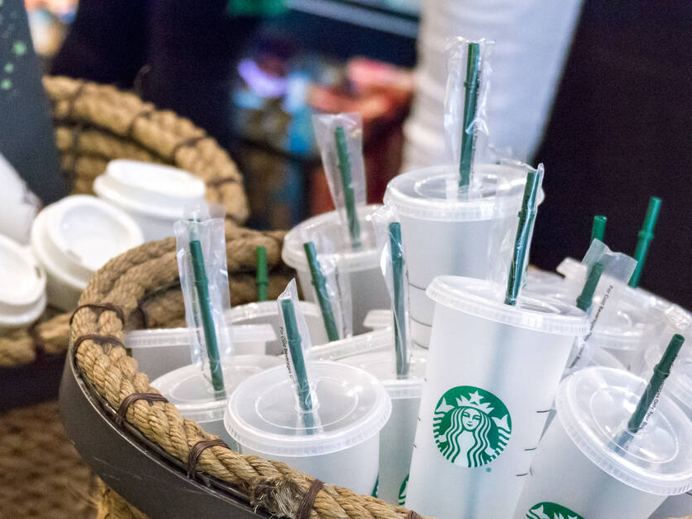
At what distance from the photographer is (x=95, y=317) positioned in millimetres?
780

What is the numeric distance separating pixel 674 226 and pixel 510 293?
917mm

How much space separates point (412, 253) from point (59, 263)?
520 mm

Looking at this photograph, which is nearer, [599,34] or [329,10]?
[599,34]

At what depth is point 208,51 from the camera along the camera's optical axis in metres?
2.13

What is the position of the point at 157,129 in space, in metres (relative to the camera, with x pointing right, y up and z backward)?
(-0.32, 0.22, -1.40)

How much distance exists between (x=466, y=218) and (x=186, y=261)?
263mm

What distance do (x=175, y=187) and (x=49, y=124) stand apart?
0.30 meters

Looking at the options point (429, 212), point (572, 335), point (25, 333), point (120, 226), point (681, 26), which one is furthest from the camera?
point (681, 26)

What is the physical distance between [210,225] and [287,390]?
175mm

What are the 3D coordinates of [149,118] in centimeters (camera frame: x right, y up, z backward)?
(-34, 25, -143)

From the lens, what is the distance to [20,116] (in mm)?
1306

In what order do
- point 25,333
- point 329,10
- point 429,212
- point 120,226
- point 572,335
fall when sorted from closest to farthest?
point 572,335 < point 429,212 < point 25,333 < point 120,226 < point 329,10

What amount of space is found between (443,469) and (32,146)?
3.16ft

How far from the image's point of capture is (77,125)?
147cm

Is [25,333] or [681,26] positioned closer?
[25,333]

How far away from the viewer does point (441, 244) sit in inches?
30.7

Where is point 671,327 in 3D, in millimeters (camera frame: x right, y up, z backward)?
(287, -60, -737)

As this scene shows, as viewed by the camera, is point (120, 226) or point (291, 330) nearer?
point (291, 330)

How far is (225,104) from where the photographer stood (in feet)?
7.22

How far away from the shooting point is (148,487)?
634mm

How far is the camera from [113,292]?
0.84m

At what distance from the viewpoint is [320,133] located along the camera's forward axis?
90cm
